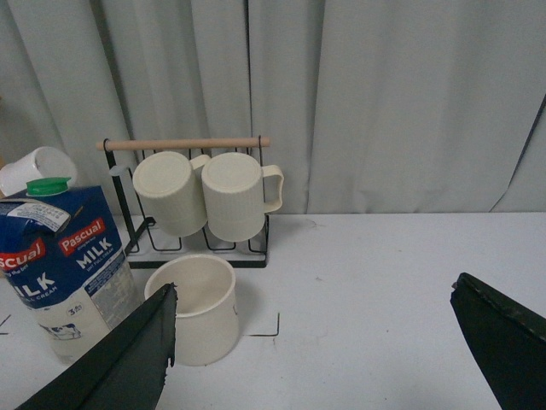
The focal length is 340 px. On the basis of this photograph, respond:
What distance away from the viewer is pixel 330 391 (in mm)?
341

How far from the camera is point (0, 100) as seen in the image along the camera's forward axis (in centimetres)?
51.0

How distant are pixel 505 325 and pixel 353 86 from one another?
0.451 meters

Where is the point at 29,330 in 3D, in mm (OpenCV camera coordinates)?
(-301, 149, 415)

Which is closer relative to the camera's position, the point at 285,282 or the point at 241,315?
the point at 241,315

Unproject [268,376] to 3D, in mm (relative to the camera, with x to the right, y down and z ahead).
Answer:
(-5, 176, 356)

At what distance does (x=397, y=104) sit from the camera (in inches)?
19.55

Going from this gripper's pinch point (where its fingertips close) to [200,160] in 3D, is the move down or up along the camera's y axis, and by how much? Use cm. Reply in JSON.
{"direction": "up", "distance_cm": 8.7}

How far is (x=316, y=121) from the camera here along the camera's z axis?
0.508 meters

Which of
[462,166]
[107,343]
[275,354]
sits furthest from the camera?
[462,166]

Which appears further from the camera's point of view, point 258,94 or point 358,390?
point 258,94

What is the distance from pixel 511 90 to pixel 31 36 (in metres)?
0.663

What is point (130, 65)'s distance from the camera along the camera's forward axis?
49.8 cm

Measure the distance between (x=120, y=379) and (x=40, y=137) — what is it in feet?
1.987

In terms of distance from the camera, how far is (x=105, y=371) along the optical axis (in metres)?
0.066

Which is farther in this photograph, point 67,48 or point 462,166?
point 462,166

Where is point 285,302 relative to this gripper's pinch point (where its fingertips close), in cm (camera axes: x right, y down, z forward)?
(0.8, 10.0, 34.5)

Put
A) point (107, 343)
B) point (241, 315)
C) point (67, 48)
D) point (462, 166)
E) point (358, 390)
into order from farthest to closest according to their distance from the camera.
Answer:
point (462, 166), point (67, 48), point (241, 315), point (358, 390), point (107, 343)

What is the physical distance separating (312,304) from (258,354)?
0.100 meters

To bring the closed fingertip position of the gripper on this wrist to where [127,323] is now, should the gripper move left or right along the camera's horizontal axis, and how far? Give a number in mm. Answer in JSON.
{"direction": "left", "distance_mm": 42}

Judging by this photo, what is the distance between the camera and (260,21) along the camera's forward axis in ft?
1.432

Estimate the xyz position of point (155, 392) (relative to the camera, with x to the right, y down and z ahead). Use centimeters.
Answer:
(-3.0, 4.7, 8.6)

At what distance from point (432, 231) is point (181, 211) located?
1.360 feet

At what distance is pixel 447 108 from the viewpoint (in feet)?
1.641

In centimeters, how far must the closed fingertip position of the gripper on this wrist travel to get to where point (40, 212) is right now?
26.1

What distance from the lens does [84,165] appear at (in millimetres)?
570

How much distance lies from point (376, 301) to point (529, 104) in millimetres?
360
